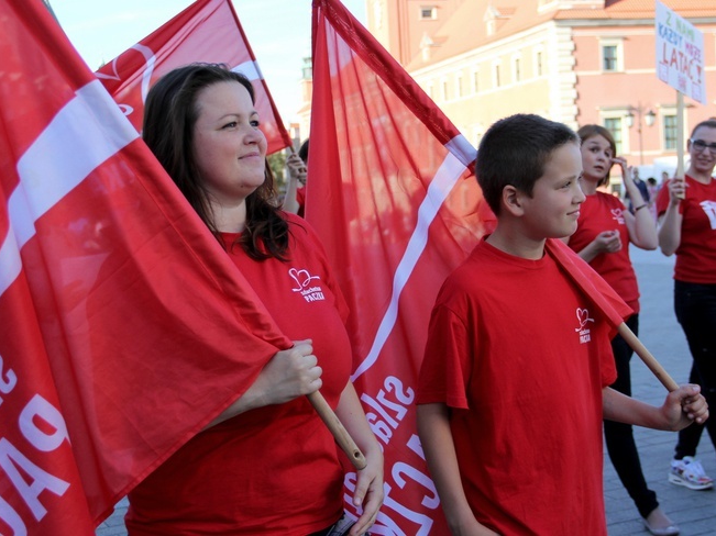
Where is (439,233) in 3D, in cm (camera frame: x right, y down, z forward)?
(27, -12, 324)

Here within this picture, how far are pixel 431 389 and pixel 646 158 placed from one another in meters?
53.1

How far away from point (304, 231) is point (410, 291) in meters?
0.68

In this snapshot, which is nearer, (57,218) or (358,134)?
(57,218)

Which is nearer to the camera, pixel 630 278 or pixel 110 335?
pixel 110 335

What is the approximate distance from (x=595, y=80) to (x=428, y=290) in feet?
176

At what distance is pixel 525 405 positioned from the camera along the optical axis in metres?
2.56

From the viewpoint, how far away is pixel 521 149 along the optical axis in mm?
2698

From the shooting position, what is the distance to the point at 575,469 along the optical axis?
2.60 m

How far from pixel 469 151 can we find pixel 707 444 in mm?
4137

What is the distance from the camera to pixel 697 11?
54.7 metres

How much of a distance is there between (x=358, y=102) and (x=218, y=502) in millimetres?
1646

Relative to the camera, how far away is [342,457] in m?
2.79

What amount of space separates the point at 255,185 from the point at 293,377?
538 mm

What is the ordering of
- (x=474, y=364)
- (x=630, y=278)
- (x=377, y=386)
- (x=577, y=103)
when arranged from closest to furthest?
(x=474, y=364) → (x=377, y=386) → (x=630, y=278) → (x=577, y=103)

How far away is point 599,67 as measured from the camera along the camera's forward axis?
54.1 m

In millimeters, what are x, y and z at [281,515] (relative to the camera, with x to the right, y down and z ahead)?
(-180, 581, 2258)

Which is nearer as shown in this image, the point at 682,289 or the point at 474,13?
the point at 682,289

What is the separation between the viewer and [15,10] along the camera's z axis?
7.09ft

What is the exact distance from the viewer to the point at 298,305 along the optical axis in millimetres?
2408

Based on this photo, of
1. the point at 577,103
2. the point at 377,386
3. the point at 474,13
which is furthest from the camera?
the point at 474,13

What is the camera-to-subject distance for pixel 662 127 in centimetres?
5363

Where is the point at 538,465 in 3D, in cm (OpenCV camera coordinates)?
(48, 52, 255)
